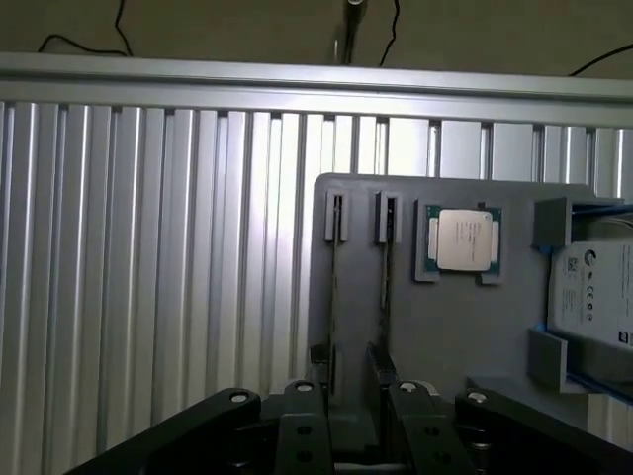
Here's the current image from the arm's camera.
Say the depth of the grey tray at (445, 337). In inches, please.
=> Around 11.0 in.
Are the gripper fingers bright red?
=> No, the gripper fingers are black.
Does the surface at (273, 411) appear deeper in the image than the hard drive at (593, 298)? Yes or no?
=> No
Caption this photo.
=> Robot gripper over computer parts on a grey tray
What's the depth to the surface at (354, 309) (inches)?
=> Estimated at 11.1 in.
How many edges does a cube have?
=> A cube has twelve edges.
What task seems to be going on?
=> Picking computer parts from a holder
